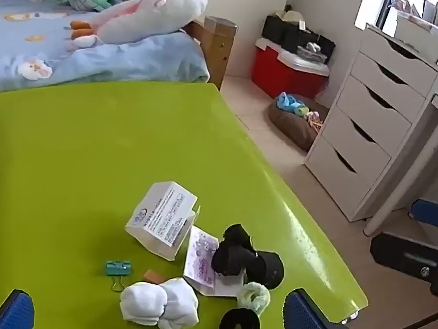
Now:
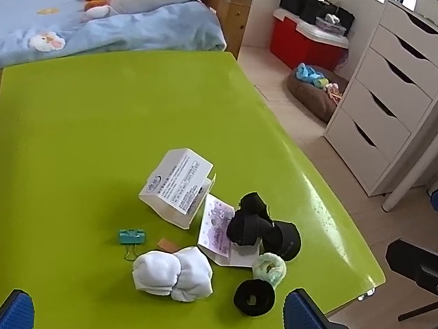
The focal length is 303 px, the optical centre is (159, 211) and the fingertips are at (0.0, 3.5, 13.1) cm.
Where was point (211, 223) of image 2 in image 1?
[196, 254]
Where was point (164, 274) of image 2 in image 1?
[151, 304]
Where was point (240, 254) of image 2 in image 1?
[225, 283]
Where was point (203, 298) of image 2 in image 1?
[189, 328]
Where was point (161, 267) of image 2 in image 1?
[148, 297]
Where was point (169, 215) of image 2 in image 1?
[155, 247]
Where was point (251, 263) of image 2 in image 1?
[236, 293]
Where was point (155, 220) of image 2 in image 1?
[141, 251]
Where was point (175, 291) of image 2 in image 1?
[162, 321]
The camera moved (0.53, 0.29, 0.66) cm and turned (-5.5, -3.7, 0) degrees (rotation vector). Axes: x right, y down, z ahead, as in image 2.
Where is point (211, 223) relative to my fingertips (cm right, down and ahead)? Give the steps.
Match in image 1: (196, 254)
Lens distortion: small
Corrected for the turn = (196, 254) rotated by (5.5, 3.7, 0) degrees = (216, 225)
Parallax in x = 216 − 211 = 5 px, too small to triangulate
Estimated depth ≈ 30.1 cm
Right of the camera ≈ 5.3 cm
Down from the camera ≈ 1.3 cm
From the fingertips = (right, down, depth) − fingertips = (5.3, 1.3, 30.1) − (0.0, 3.5, 13.1) = (5.3, -2.2, 17.0) cm
Is that point where the fingertips would close? no
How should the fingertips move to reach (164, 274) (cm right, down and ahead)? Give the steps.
Match in image 1: (151, 304)
Lens distortion: small
Corrected for the turn = (151, 304) rotated by (5.5, 3.7, 0) degrees = (171, 273)
Parallax in x = 171 − 164 = 7 px, too small to triangulate
Estimated depth ≈ 25.1 cm
Right of the camera = (x − centre x) × depth / focal length = (164 − 159) × 25.1 / 303 = 0.4 cm
Down from the camera = (y − centre y) × depth / focal length = (274 − 211) × 25.1 / 303 = 5.2 cm
From the fingertips = (right, down, depth) − fingertips = (0.4, 5.2, 25.1) − (0.0, 3.5, 13.1) = (0.4, 1.7, 12.0) cm
Is that point where the fingertips would close? no
